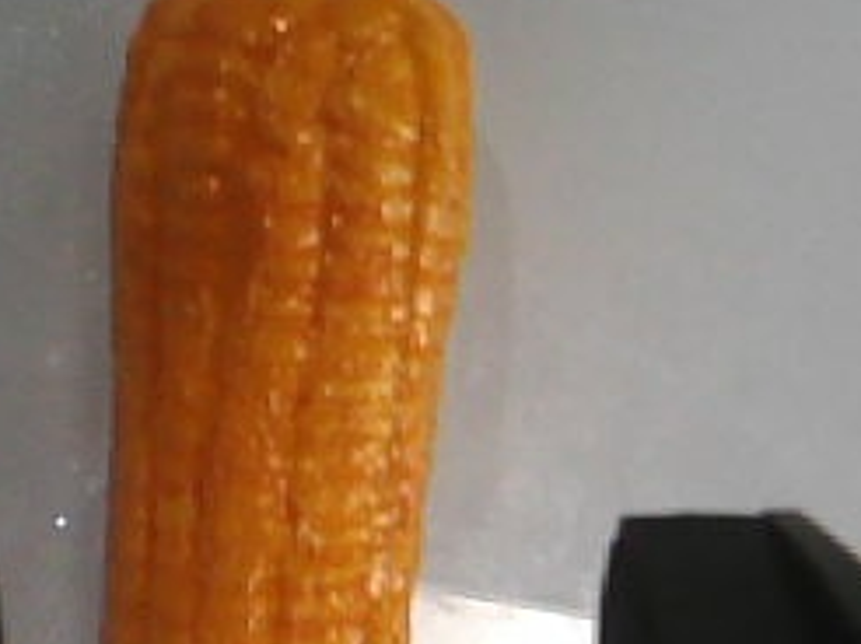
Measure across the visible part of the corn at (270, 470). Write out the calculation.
Actual size ~ 3.7 cm
Endpoints: (114, 463), (425, 478)
Apparent size = sqrt((425 - 114)**2 + (478 - 463)**2) = 311 px
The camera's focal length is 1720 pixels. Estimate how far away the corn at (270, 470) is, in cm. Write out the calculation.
Depth = focal length * actual size / apparent size = 1720 * 3.7 / 311 = 20.5 cm
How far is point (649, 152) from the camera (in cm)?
23.8
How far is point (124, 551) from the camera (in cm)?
20.4
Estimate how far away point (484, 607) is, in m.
0.24
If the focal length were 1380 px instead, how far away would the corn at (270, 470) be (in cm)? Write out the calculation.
Depth = focal length * actual size / apparent size = 1380 * 3.7 / 311 = 16.4 cm
